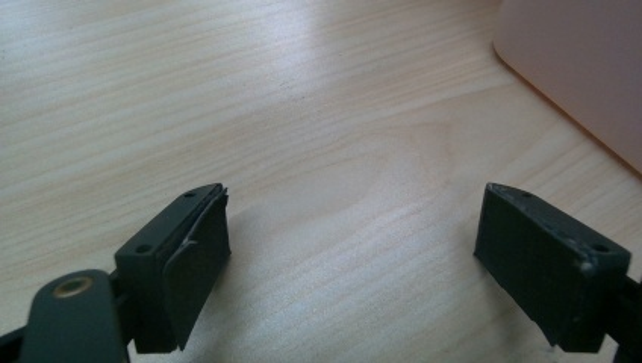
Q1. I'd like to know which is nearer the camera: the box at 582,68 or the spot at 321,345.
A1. The spot at 321,345.

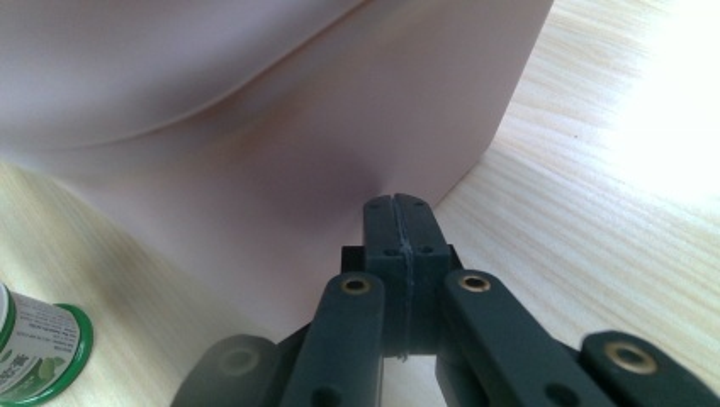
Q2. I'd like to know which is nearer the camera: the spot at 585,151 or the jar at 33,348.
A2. The jar at 33,348.

